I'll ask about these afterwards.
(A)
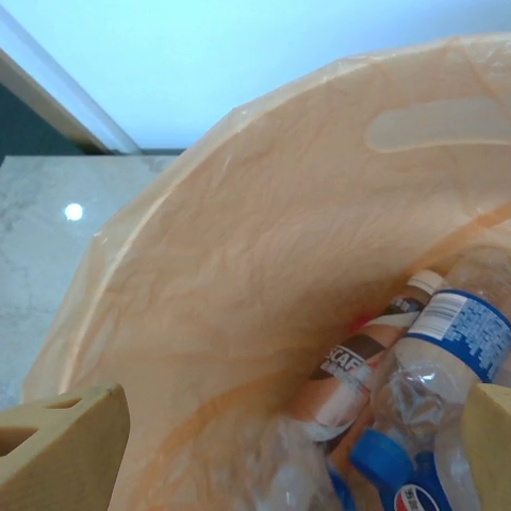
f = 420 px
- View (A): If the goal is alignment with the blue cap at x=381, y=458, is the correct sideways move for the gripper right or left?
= right
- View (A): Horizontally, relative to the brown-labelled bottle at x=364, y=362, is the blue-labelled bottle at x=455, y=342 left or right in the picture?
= right
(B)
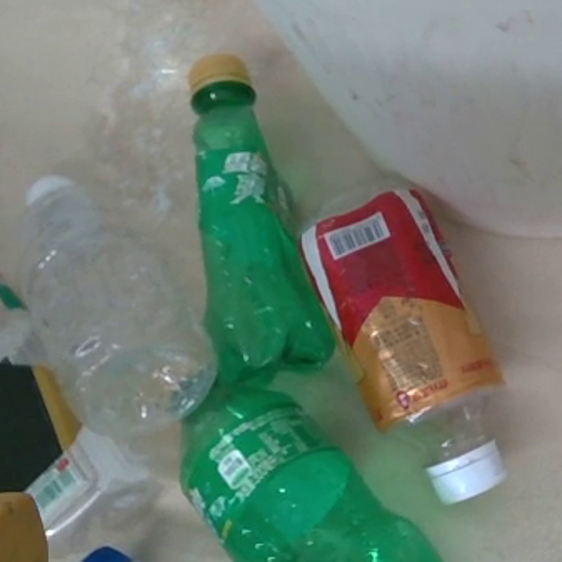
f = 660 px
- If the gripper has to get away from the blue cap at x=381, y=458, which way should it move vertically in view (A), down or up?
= up
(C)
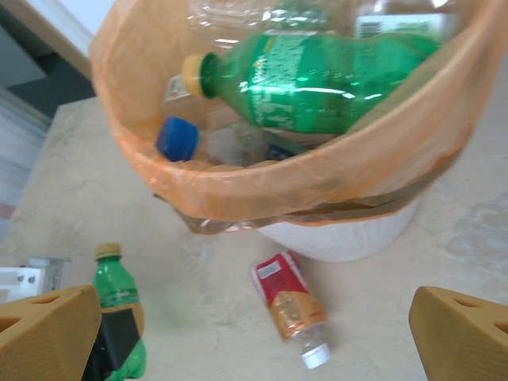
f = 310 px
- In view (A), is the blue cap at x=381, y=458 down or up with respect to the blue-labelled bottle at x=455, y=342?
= down
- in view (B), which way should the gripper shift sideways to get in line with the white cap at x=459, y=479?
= right
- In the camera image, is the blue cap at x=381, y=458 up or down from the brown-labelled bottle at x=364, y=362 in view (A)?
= down
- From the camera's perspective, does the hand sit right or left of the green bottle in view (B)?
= right
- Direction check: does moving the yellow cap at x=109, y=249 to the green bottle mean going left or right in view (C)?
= right
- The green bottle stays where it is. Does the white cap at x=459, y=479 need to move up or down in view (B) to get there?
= up
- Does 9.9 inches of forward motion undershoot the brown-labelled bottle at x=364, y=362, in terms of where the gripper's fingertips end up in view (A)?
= no
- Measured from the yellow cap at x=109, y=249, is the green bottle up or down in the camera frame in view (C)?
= up
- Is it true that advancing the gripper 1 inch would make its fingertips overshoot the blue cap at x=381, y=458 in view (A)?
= no
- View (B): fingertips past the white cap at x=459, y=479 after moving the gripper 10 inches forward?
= yes
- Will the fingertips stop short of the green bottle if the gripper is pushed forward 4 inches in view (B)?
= yes
